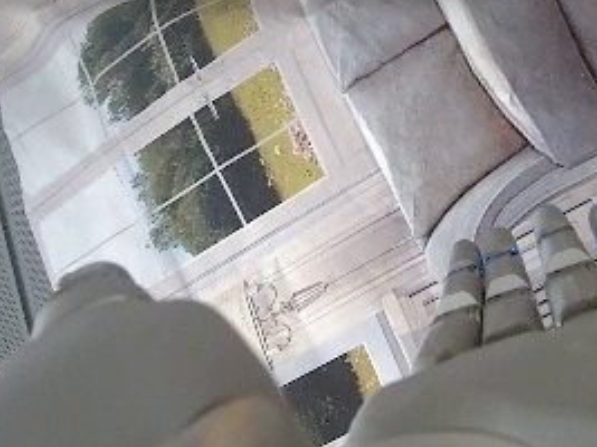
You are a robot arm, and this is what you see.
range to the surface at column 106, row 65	0.784 m
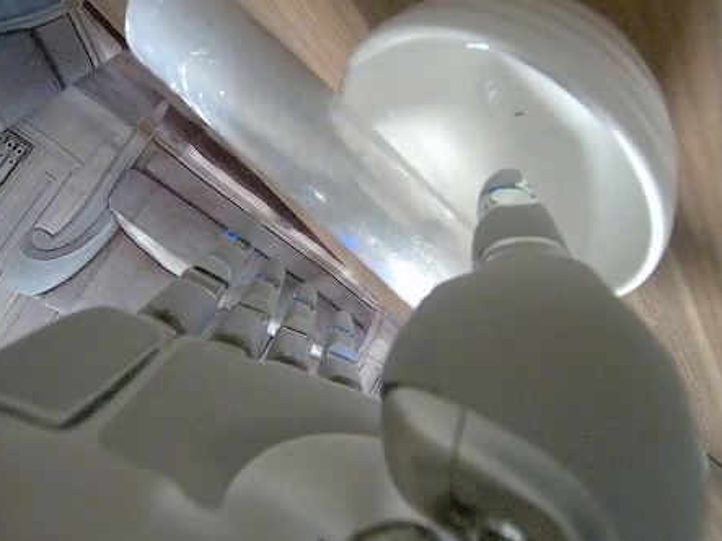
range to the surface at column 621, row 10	0.126 m
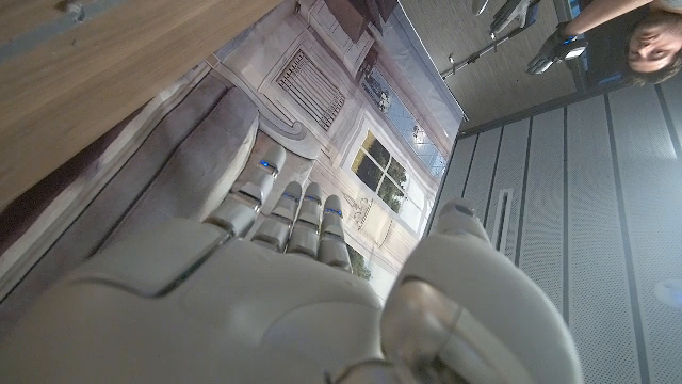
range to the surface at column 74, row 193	0.401 m
